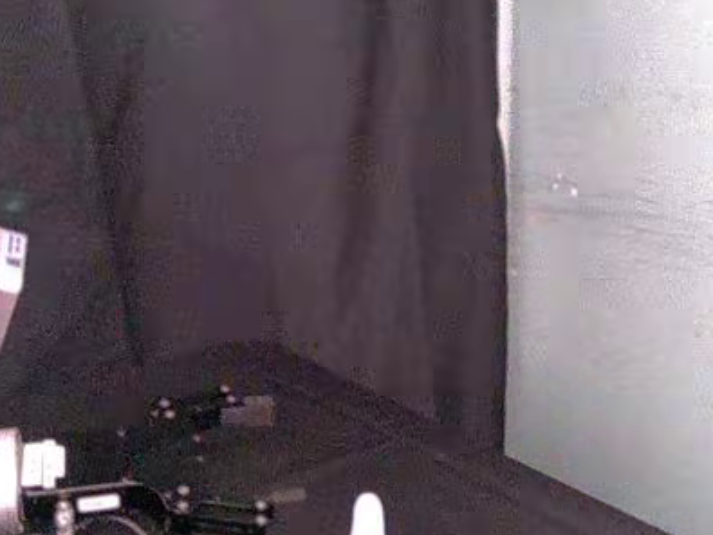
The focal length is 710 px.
Input: Is point [443, 418] or point [56, 201] the nearer one?
(A) point [443, 418]
(B) point [56, 201]
Output: B
Input: Distance between point [56, 201] and point [392, 188] please
(A) 80 centimetres
(B) 41 centimetres
Output: B
Input: Point [605, 432] — depth?
(A) 206 centimetres
(B) 90 centimetres
(C) 137 centimetres
(D) 60 centimetres
Output: B
